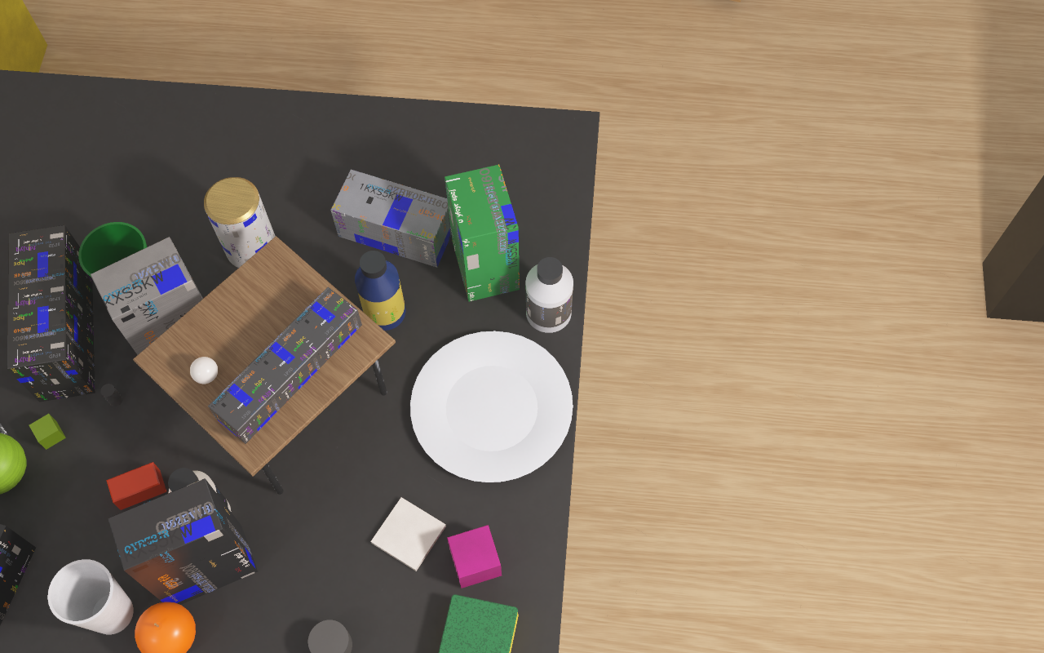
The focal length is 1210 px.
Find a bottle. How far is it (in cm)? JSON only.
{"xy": [549, 295], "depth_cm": 141.4}
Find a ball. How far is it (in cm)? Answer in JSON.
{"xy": [204, 370], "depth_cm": 128.4}
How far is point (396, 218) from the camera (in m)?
1.486
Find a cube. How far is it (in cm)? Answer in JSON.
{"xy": [475, 556], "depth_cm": 132.2}
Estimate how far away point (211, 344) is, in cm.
132.8
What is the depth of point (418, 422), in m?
1.427
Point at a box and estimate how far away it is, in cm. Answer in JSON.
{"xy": [285, 365], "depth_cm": 127.3}
